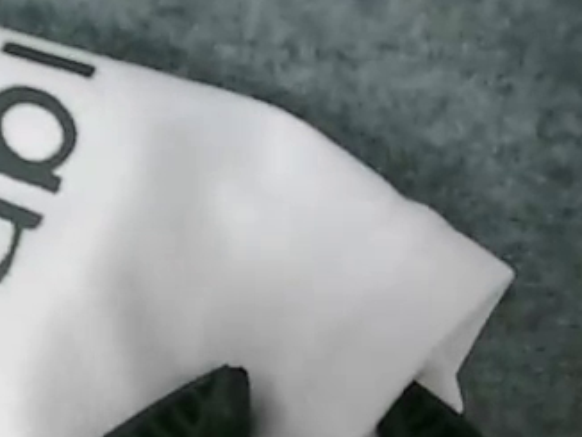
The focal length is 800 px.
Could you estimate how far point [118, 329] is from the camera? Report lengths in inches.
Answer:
I'd say 4.6 in.
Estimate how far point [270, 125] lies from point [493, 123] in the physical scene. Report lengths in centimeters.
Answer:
Roughly 3.4 cm.
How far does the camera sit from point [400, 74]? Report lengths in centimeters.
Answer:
Maybe 12.1 cm.
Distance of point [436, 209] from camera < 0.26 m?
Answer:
yes
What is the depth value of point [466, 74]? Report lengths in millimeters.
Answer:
Its depth is about 121 mm.
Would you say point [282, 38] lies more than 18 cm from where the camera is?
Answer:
no
